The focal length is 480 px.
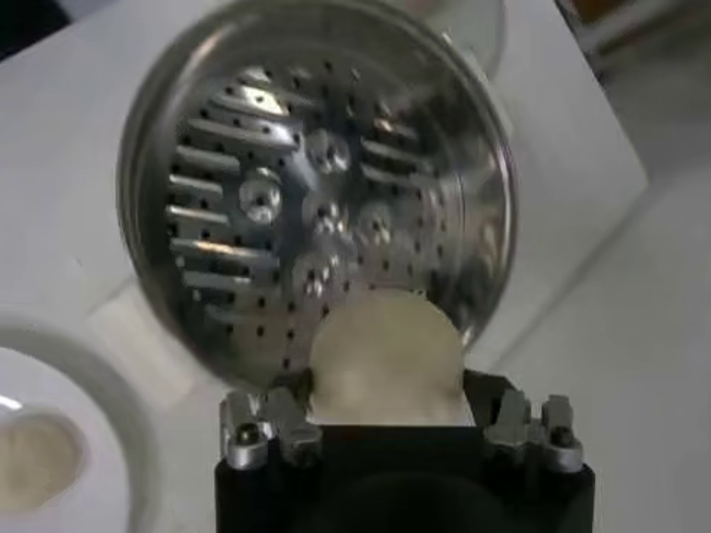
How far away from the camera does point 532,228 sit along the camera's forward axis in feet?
2.12

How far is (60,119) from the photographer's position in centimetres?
45.5

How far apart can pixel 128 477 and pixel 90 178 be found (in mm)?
296

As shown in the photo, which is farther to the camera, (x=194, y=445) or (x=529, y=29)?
(x=529, y=29)

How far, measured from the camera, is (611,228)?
697 mm

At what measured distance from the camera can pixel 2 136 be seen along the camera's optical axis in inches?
17.27

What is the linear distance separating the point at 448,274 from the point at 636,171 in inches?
19.01

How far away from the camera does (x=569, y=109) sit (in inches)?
26.15

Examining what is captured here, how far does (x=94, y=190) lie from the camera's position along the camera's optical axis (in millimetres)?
463

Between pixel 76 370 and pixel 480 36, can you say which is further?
pixel 480 36

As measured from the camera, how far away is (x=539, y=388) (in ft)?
1.97

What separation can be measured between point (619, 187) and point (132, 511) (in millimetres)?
753

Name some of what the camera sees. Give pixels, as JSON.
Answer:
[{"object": "perforated tray", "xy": [301, 217]}]

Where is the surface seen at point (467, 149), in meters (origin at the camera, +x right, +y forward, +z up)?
(0.095, 0.403, 0.099)

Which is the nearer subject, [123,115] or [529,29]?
[123,115]

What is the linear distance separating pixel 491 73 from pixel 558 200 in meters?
0.20

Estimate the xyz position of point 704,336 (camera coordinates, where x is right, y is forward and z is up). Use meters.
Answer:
(0.394, 0.521, -0.079)

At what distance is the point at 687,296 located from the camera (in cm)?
59.7
